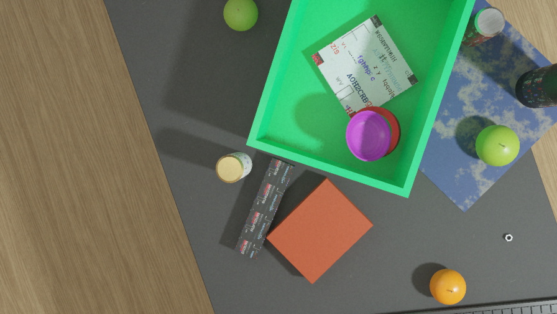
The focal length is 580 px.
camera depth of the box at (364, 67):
115cm.
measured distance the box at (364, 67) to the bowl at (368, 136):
14cm.
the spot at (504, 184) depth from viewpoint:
117cm.
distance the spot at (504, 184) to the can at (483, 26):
33cm.
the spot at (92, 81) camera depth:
203cm.
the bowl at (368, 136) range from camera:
111cm.
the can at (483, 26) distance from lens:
103cm.
